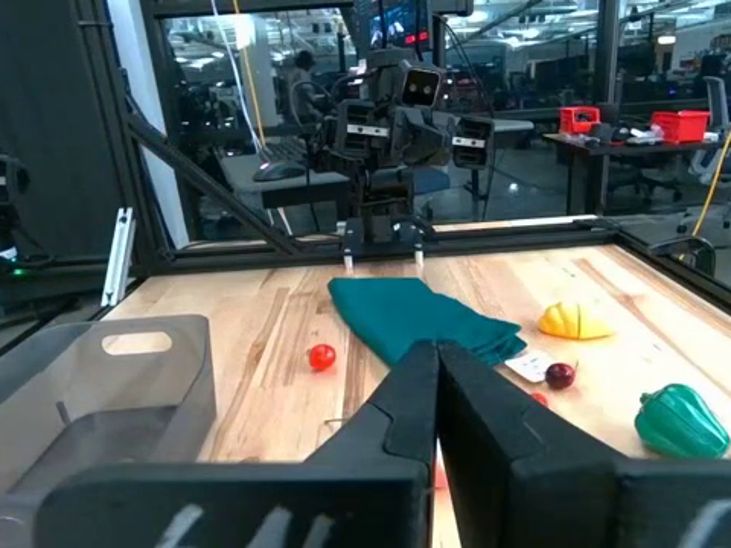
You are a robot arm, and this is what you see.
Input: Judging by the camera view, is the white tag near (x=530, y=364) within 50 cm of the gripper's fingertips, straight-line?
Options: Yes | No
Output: Yes
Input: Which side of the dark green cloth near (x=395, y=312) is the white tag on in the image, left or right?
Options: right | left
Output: right
